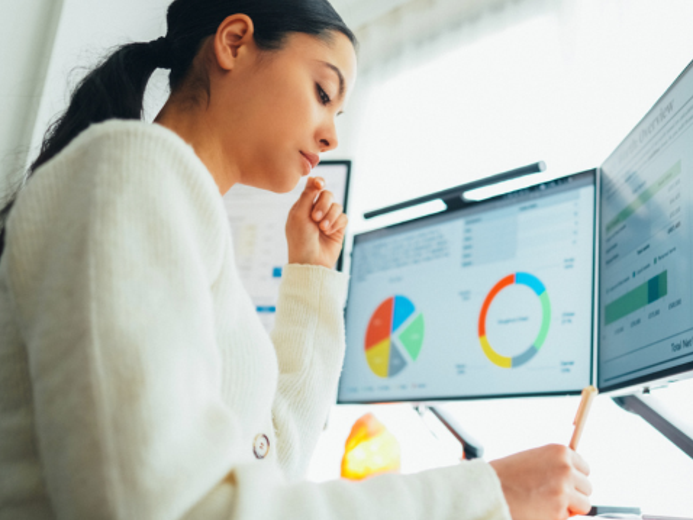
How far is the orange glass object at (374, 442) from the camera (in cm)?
128.5
